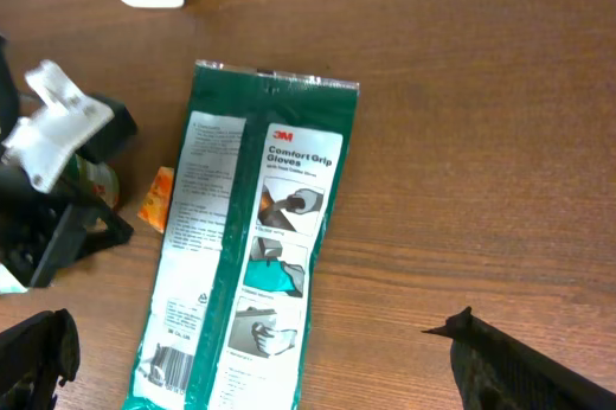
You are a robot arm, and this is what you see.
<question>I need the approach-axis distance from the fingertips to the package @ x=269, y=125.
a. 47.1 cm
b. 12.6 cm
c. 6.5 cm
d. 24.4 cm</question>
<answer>d</answer>
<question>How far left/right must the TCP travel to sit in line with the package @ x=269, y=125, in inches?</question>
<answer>right: 0.5 in</answer>
